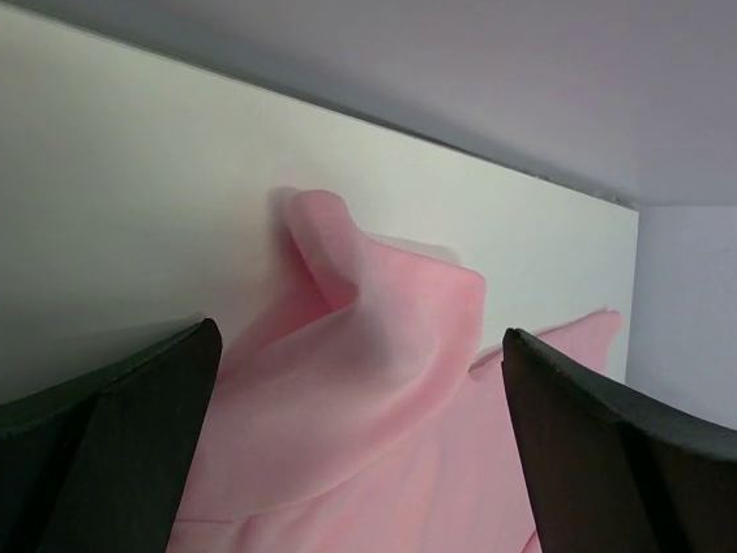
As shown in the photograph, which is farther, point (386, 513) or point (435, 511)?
point (435, 511)

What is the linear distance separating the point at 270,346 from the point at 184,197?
0.06 metres

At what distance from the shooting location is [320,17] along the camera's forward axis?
0.14 m

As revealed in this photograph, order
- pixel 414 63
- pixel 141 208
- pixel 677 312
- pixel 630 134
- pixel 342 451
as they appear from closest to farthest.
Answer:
1. pixel 141 208
2. pixel 414 63
3. pixel 342 451
4. pixel 630 134
5. pixel 677 312

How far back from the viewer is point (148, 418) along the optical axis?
107 millimetres

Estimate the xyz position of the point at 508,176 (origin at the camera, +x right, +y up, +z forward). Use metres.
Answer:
(0.090, 0.064, 0.326)

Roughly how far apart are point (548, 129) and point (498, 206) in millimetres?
66

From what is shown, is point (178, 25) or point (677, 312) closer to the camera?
point (178, 25)

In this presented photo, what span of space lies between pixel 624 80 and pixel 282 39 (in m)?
0.12

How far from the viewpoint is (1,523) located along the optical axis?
6.7 centimetres

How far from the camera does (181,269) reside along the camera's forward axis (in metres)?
0.15

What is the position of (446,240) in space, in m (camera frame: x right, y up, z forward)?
(0.041, 0.019, 0.269)

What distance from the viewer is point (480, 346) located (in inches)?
12.29

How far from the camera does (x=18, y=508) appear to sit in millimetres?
70

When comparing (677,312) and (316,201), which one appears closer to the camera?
(316,201)

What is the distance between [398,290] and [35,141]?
0.15m

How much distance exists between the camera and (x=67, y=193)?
0.12m

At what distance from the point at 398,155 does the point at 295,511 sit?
0.15 meters

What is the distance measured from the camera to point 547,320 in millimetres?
412

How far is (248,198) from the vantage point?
0.540ft

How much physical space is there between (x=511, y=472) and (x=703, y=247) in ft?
1.76

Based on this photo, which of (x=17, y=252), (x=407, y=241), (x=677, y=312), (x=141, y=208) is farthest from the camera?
(x=677, y=312)

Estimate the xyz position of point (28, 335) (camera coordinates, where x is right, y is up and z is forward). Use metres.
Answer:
(-0.079, -0.014, 0.119)
